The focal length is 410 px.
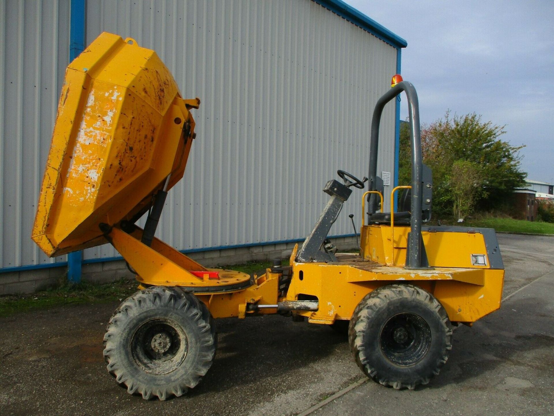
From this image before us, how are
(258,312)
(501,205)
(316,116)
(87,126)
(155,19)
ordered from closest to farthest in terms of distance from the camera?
(87,126) < (258,312) < (155,19) < (316,116) < (501,205)

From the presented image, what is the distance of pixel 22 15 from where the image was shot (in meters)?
6.20

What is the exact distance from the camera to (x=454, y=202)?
25.8 m

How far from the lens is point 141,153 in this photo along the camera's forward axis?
3.64 m

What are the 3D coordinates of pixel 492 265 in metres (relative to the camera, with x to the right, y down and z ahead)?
(2.20, 0.59, 4.20)

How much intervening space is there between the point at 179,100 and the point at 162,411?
2.78m

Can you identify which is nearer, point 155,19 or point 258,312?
point 258,312

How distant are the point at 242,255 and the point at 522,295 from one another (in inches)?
233

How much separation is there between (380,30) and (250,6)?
5.34 m

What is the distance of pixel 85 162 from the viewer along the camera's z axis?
11.3 feet

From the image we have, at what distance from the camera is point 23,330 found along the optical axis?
5016 millimetres

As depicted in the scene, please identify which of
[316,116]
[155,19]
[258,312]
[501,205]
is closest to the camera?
[258,312]

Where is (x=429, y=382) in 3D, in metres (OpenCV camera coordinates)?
(1.48, 1.69, 4.00)

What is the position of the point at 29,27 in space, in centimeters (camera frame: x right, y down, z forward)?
(-379, -276, 630)

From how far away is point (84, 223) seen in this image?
139 inches

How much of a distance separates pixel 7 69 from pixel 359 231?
35.0 feet

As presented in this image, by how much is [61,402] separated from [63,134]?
87.2 inches

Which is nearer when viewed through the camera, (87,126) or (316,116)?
(87,126)

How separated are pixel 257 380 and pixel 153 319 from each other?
3.84 ft

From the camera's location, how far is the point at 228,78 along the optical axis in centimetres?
900

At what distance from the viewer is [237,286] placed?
4090mm

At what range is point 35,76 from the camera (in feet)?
20.9

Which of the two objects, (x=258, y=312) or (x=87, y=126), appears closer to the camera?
(x=87, y=126)
